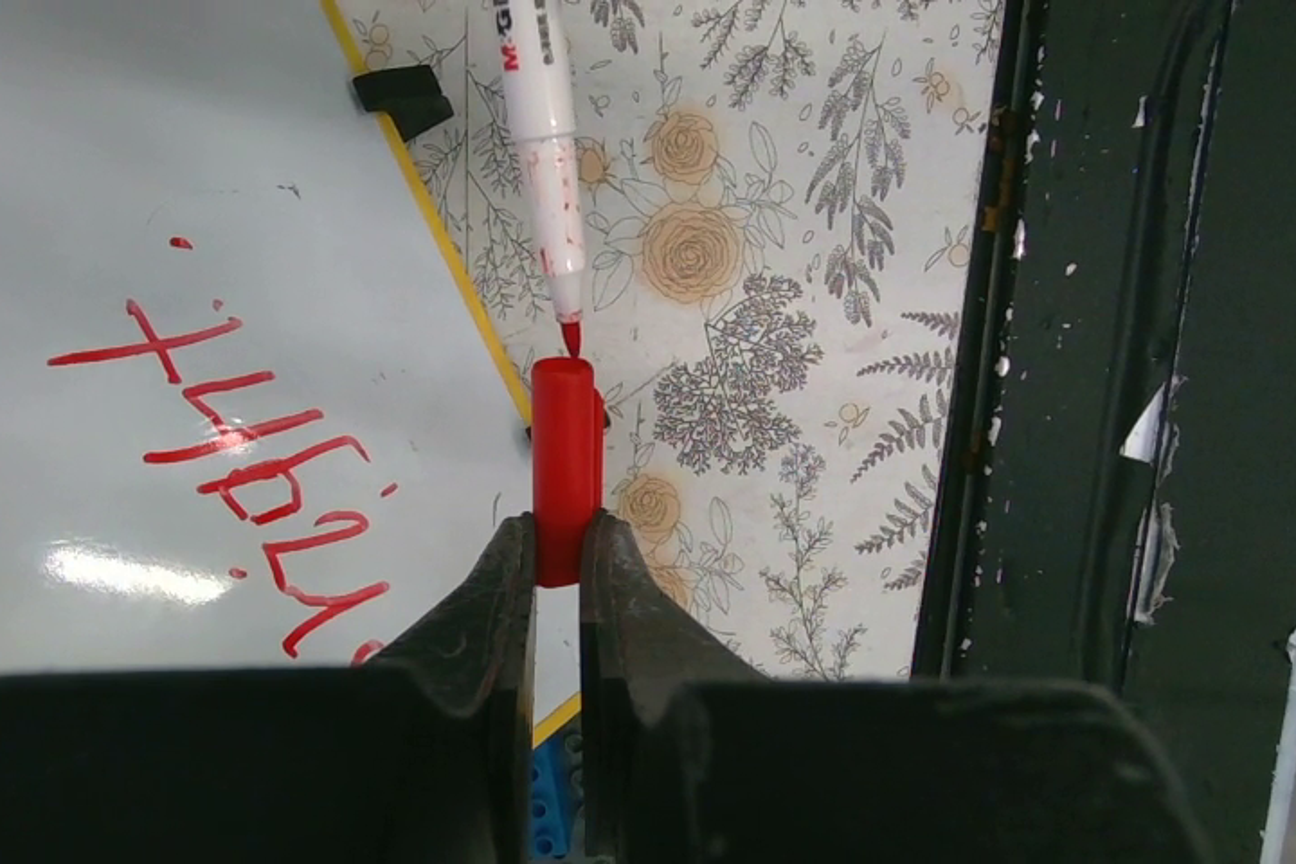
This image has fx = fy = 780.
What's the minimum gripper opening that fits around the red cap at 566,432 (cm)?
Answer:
1.2 cm
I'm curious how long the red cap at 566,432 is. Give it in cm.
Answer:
3.9 cm
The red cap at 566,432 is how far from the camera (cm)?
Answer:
13.3 cm
